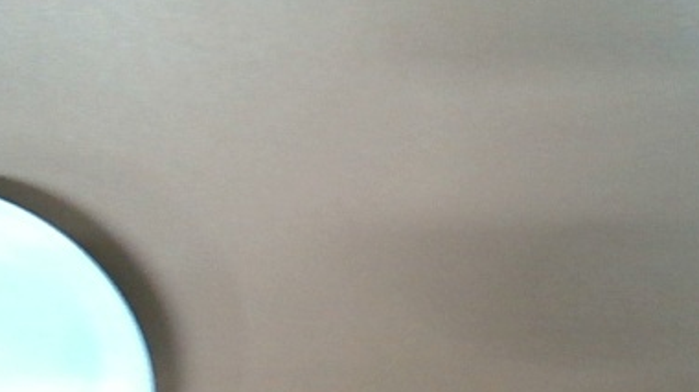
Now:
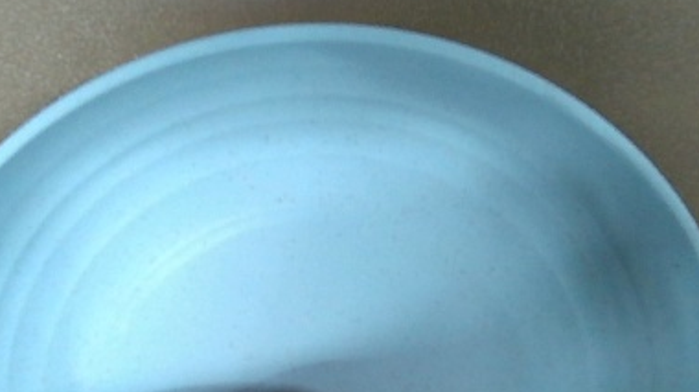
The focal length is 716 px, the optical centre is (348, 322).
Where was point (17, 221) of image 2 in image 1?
out of view
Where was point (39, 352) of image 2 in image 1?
out of view
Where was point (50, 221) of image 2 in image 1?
out of view
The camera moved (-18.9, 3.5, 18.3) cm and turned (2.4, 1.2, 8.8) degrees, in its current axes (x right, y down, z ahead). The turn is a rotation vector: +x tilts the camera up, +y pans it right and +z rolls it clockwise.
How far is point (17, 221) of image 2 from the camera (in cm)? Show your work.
In image 1: out of view, so can't triangulate
Depth by eye ≈ 15.5 cm
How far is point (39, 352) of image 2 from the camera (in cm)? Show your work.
In image 1: out of view, so can't triangulate
Depth by eye ≈ 17.5 cm
